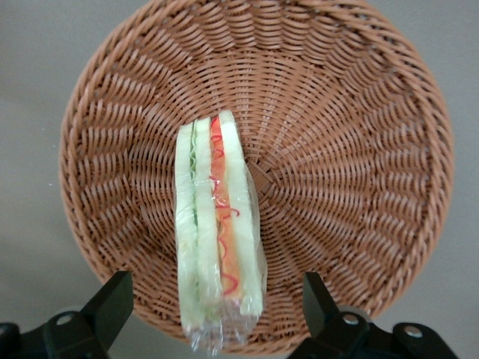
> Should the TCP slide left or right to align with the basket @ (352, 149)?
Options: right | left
right
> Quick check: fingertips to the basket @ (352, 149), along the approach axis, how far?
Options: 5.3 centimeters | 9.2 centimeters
9.2 centimeters
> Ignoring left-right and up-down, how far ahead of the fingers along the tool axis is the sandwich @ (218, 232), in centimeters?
1.7 centimeters.
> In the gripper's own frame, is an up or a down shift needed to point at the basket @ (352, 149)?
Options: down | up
up
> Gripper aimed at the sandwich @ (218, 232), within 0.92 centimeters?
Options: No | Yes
No
